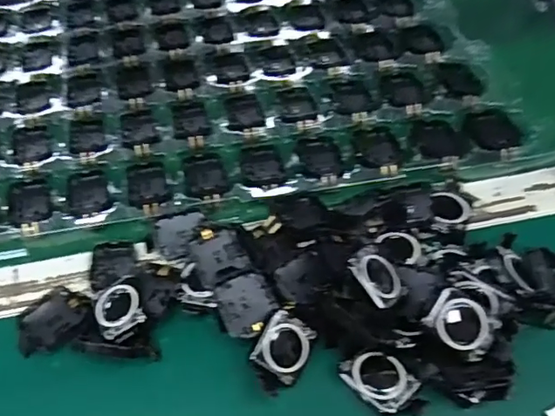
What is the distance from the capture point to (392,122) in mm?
458

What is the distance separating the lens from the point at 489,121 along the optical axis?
1.521 ft

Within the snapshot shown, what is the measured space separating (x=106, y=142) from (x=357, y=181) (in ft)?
0.670

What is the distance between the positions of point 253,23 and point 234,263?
30.2 centimetres

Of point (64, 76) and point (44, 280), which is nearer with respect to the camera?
point (44, 280)

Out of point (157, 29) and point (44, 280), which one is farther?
point (157, 29)

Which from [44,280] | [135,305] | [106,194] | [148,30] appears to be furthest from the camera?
[148,30]

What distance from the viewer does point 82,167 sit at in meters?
0.400

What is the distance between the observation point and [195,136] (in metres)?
0.433

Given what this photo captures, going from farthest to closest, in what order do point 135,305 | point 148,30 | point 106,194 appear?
point 148,30 > point 106,194 > point 135,305

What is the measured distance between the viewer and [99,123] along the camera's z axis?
43.4cm

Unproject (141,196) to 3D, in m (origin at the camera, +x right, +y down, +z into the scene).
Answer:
(-0.105, -0.009, 0.385)

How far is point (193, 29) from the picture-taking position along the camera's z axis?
0.536 m

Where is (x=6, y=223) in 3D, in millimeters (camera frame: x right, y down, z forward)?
(-202, 11, 357)

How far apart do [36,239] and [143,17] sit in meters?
0.294

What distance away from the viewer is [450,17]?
0.563 meters

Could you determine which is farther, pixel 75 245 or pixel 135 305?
pixel 75 245

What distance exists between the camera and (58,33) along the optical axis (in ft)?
1.680

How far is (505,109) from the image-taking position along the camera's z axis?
465mm

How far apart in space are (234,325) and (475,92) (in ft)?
1.005

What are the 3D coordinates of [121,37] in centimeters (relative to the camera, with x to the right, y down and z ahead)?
(-16.1, -17.5, 51.9)

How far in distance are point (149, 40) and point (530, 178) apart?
0.359 metres

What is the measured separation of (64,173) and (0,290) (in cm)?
10.8
